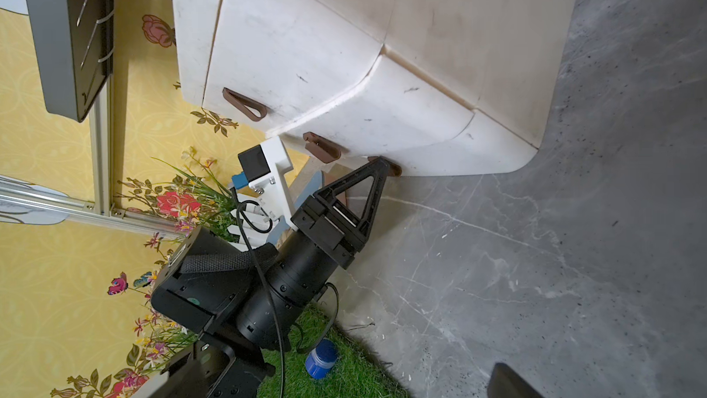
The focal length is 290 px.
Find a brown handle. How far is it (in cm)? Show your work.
Position in the image: (243, 103)
Edges: (222, 95), (264, 116)
Size in pixels = √((264 - 222)² + (116 - 95)²) = 47 px
Physical size ≈ 3.8 cm
Depth = focal length × physical size / size in pixels = 290 × 3.8 / 47 = 23.4 cm
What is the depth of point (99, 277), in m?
0.78
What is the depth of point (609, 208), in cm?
18.6
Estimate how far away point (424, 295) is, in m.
0.29
